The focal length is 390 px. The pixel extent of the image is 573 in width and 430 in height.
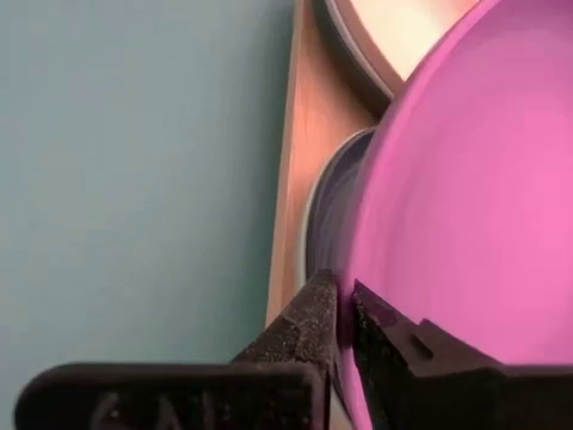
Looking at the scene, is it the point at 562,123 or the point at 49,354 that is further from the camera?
the point at 49,354

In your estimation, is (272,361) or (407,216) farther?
(407,216)

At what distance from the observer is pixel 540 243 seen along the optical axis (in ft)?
0.470

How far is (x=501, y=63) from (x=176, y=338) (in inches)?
6.94

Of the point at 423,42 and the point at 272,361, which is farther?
the point at 423,42

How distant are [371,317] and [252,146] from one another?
19.1 cm

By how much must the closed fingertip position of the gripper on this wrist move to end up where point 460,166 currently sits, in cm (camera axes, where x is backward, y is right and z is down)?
(-1.9, 4.4, -3.5)

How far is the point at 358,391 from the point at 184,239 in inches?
5.36

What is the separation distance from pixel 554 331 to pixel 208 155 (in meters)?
0.192

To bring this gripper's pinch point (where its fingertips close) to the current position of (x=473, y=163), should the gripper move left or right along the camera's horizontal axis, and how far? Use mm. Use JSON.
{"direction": "right", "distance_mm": 50}

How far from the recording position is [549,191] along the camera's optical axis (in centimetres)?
14.2

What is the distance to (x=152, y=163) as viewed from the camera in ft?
0.695

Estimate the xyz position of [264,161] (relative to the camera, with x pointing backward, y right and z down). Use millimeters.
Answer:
(-253, -14, -35)

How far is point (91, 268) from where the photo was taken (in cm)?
17.9

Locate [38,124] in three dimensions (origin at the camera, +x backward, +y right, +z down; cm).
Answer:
(-18.8, -11.9, -4.3)

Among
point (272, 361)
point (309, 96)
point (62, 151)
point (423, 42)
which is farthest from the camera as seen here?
point (423, 42)

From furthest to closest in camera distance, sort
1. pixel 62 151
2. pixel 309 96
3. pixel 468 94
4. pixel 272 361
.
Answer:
1. pixel 309 96
2. pixel 62 151
3. pixel 468 94
4. pixel 272 361

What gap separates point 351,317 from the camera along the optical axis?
0.302 feet

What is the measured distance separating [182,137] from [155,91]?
1.25 inches

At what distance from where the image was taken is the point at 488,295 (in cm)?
13.8

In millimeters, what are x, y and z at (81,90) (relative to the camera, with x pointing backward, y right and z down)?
(-206, -108, -66)

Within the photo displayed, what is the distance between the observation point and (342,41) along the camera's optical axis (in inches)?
9.51

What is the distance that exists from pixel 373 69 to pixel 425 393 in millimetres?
220

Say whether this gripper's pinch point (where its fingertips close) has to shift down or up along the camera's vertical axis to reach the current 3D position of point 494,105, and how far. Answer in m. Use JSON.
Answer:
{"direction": "up", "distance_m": 0.056}

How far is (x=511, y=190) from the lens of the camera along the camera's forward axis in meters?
0.136

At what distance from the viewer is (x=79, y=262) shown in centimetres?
17.7

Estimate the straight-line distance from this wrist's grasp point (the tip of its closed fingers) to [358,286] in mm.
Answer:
16
